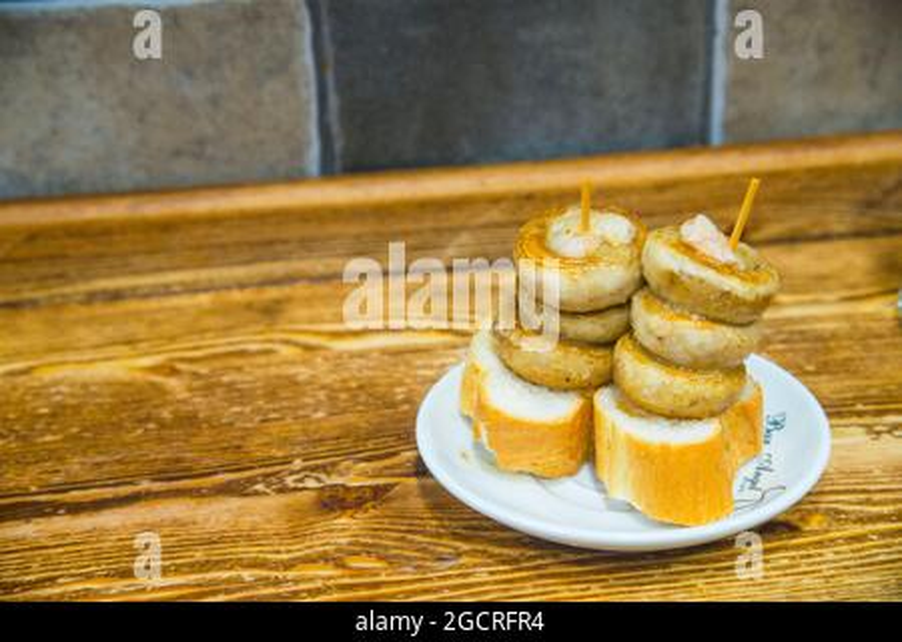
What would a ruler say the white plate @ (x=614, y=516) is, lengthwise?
around 5.7 inches
